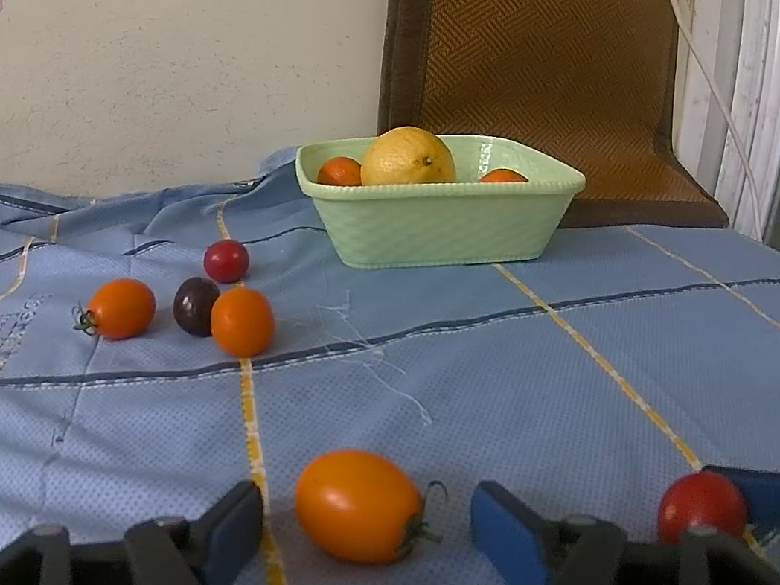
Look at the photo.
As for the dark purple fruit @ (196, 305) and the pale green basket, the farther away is the pale green basket.
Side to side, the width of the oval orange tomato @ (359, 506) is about 0.035 m.
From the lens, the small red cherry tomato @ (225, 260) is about 0.294 m away.
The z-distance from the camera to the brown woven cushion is 0.458 m.
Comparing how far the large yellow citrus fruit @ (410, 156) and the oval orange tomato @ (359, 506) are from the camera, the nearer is the oval orange tomato.
